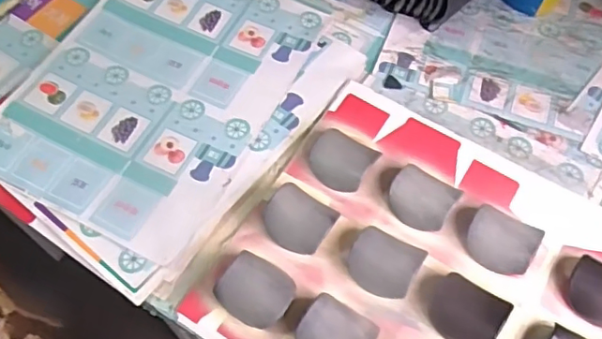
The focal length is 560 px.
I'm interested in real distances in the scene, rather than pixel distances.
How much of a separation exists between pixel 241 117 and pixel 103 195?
24.9 centimetres

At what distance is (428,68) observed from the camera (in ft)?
3.270

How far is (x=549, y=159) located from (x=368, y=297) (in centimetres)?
37.8

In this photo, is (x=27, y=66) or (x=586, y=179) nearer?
(x=586, y=179)

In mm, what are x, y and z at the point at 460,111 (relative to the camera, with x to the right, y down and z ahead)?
(269, -97, 947)

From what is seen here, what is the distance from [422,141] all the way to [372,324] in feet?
1.035

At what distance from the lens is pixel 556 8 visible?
109.8 centimetres

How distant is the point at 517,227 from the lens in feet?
2.605

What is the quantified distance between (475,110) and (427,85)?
93mm

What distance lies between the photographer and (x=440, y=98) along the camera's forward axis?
960mm

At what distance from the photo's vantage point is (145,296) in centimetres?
77.8

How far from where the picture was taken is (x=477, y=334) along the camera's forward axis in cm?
73.3

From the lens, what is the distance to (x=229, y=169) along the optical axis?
0.875 m

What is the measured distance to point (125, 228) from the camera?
0.833 meters

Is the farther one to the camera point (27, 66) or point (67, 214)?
point (27, 66)

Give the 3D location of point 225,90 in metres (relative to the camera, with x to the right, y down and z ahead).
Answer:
(-0.129, -0.135, 0.960)

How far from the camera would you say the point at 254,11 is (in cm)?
105.8

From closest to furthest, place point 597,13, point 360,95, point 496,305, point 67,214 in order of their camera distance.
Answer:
point 496,305
point 67,214
point 360,95
point 597,13

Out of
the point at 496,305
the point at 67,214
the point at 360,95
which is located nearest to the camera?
the point at 496,305

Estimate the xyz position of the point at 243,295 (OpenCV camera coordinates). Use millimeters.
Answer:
(-74, 161, 718)

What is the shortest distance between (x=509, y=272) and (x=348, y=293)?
222mm

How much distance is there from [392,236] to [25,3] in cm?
83.0

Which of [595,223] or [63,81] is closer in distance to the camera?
[595,223]
